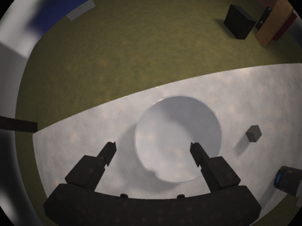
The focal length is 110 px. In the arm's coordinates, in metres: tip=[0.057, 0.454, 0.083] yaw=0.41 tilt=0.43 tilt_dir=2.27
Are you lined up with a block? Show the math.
Block: pixel (254, 133)
Where the gripper would land: (158, 142)
Error right in the image ≈ 0.203 m
Error up in the image ≈ 0.006 m
Image right, in the arm's axes = (cos(yaw), sin(yaw)) = (cos(0.41), sin(0.41)) = (0.917, 0.399)
Image up, in the arm's axes = (-sin(yaw), cos(yaw)) = (-0.399, 0.917)
Move = error right × image right + error up × image up = 0.203 × (0.917, 0.399) + 0.006 × (-0.399, 0.917) = (0.184, 0.086) m
Target = tip + move = (0.057, 0.454) + (0.184, 0.086) = (0.241, 0.540) m
Length of the move = √(0.184² + 0.086²) = 0.203 m
Lined up (within 0.02 m)? 0.203 ≥ 0.02, so no
